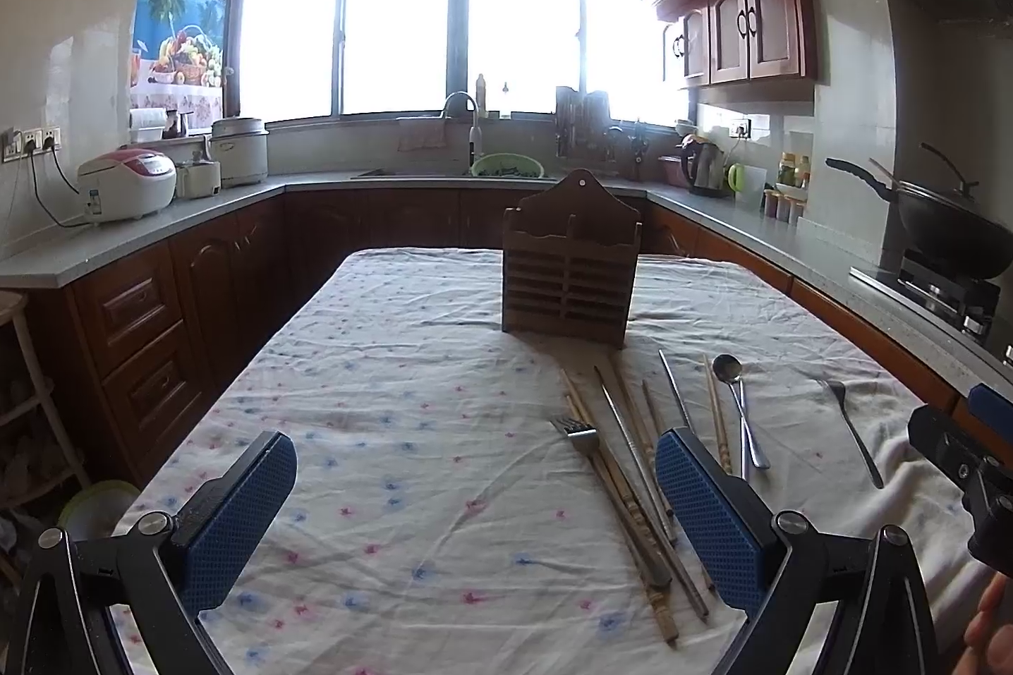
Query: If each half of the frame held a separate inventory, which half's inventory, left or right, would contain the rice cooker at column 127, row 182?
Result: Left
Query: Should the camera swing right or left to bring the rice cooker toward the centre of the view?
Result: Left
